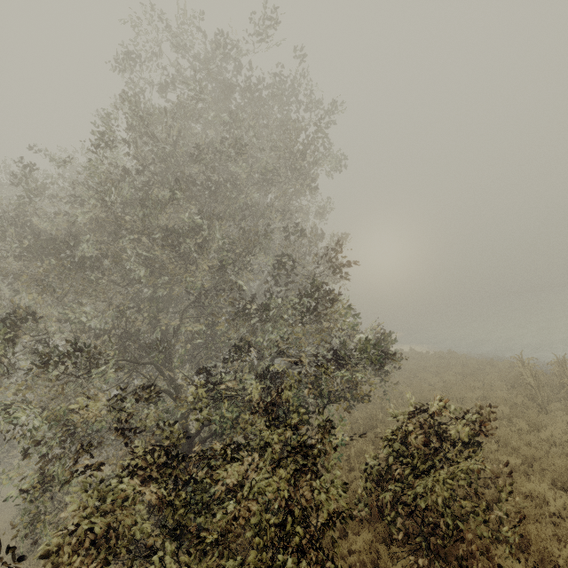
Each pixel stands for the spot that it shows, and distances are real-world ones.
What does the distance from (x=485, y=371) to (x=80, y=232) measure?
20979 mm

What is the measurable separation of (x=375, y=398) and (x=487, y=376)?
20.2 feet

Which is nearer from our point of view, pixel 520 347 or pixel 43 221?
pixel 43 221

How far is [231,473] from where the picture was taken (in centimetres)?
396

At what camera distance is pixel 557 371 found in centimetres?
1284

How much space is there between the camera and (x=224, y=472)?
13.0ft

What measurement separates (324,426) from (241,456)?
147cm

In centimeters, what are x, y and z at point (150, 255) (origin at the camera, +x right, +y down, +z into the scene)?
(-349, -75, 742)

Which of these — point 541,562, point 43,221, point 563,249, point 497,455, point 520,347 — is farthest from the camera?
point 563,249

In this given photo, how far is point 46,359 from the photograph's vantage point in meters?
4.73

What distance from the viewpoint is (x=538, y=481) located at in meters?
7.48

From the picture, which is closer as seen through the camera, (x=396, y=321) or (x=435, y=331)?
(x=435, y=331)

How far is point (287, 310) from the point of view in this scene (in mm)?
10375

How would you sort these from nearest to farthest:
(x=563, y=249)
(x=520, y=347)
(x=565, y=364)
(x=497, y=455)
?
(x=497, y=455), (x=565, y=364), (x=520, y=347), (x=563, y=249)

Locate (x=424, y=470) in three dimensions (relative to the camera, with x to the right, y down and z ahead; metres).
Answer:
(2.77, 3.68, 5.59)

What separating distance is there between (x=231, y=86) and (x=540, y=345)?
25.9 meters

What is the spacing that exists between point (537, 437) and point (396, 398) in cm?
637

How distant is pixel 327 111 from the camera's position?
36.2ft

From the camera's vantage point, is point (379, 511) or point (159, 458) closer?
point (159, 458)

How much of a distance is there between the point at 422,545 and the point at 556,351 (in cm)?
1922

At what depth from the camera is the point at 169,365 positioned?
8500mm
